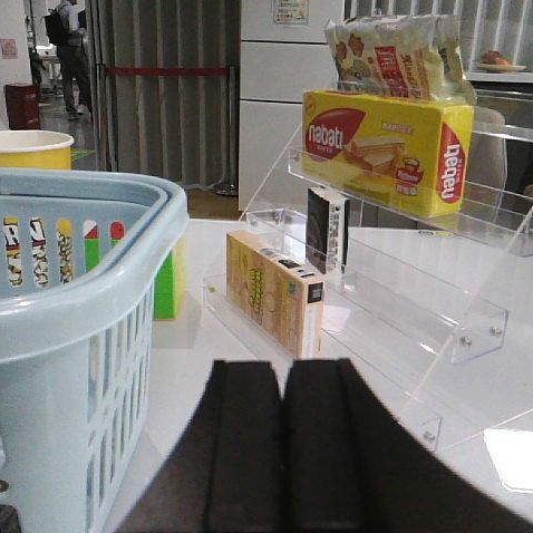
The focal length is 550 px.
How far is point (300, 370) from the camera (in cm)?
10.9
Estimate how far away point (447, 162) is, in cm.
44.6
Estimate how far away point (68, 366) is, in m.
0.222
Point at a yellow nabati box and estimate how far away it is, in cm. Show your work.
Pixel: (398, 151)
Edge pixels: (378, 201), (389, 97)
Apparent size = sqrt((389 - 378)**2 + (201 - 97)**2) = 105 px
Physical size ~ 9.3 cm
Distance = focal length * physical size / apparent size = 550 * 9.3 / 105 = 48.7 cm
